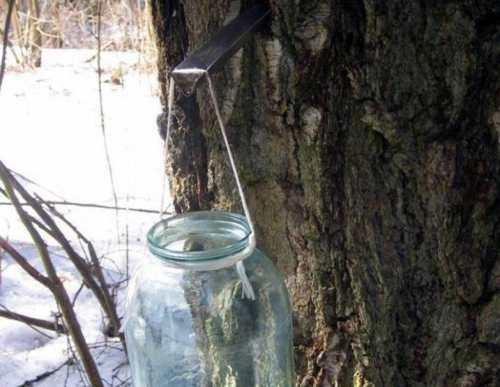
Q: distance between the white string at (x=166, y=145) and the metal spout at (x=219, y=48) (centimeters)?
8.9 cm

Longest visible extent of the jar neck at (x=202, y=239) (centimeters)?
8.9 cm

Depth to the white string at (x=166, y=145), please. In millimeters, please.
811 mm

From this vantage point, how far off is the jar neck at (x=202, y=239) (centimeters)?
84.3 cm

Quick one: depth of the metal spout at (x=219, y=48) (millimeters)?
802 mm

